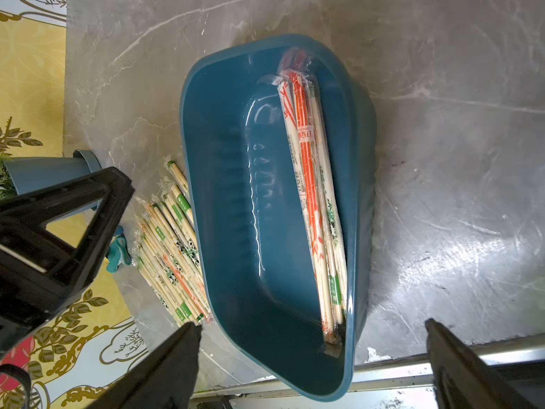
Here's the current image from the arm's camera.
Prompt: Need the left-right offset of the dark teal plastic tray at column 250, row 228 wrt the fingertips. Measure in mm.
Response: left 62 millimeters

Prompt: Compute the distance along the gripper's forward axis from the finger tips to the dark teal plastic tray at column 250, row 228. Measure in mm.
Response: 161 millimeters

